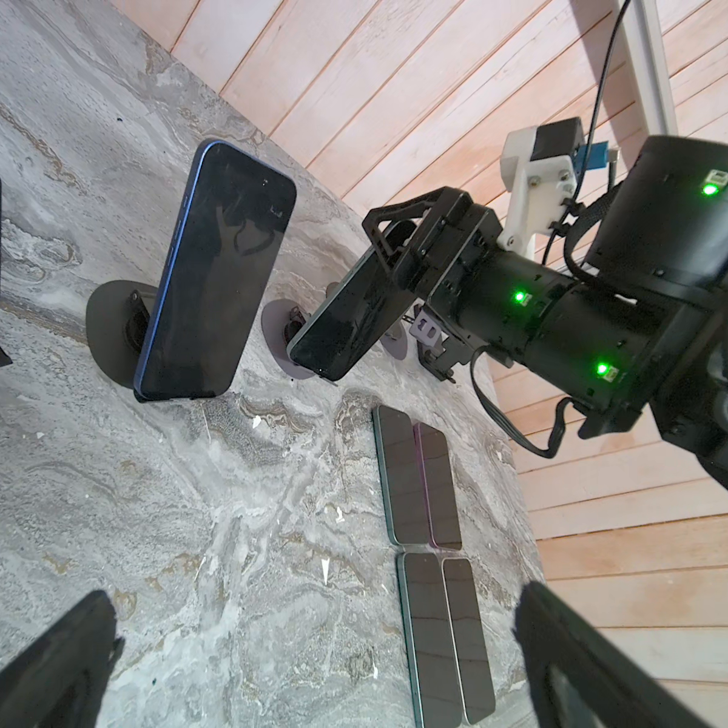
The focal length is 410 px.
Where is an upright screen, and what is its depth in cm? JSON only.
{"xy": [217, 265], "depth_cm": 23.7}
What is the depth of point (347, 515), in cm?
38.1
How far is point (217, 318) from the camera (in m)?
0.256
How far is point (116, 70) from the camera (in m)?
0.364
